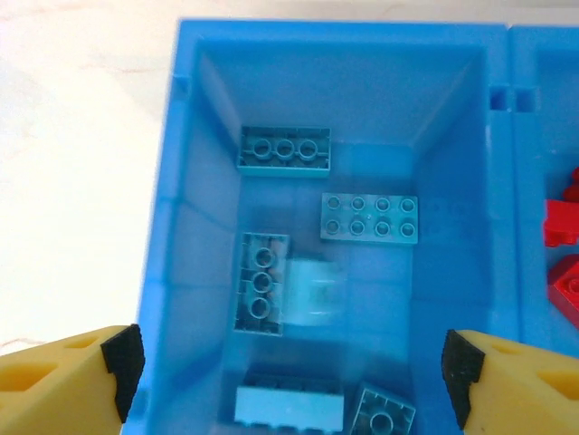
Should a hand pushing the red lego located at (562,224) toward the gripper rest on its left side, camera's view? No
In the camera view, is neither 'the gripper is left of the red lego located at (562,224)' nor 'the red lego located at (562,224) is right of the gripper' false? Yes
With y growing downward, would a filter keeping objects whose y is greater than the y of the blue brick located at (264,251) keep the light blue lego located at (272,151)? No
